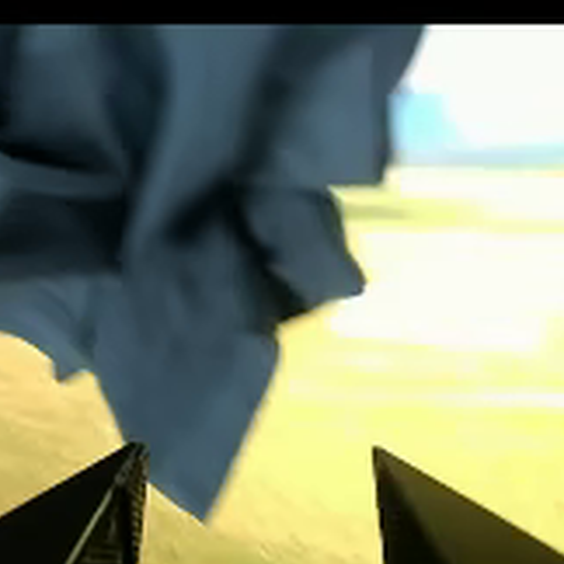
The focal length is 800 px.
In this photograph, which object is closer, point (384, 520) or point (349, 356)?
point (384, 520)

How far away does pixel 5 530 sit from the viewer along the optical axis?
11.5 cm

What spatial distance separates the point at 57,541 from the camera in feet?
0.369

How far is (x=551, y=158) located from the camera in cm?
27.5

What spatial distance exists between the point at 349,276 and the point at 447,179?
52 millimetres

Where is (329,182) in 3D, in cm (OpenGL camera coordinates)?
(1.7, 3.7, -30.6)

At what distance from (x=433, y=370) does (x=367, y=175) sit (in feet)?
0.256

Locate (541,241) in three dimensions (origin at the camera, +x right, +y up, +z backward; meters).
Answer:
(0.088, 0.013, -0.281)

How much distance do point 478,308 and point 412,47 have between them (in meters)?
0.094

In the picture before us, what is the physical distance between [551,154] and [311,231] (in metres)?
0.090

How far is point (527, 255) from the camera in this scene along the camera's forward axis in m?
0.284

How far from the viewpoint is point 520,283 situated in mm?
287

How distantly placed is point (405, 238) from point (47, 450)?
0.238m

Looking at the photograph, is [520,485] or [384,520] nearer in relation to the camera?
[384,520]

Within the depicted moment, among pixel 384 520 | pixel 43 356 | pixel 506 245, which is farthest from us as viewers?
pixel 43 356

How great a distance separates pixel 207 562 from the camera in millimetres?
383

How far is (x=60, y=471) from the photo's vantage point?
0.423 meters

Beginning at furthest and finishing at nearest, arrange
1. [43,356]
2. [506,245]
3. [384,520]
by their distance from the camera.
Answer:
[43,356]
[506,245]
[384,520]

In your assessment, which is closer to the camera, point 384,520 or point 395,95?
point 384,520

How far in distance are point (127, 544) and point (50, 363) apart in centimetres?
26.8

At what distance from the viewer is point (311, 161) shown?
0.997 ft

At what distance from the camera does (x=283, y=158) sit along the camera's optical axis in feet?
1.002

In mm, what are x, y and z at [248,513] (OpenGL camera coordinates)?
(-15, -108, -364)
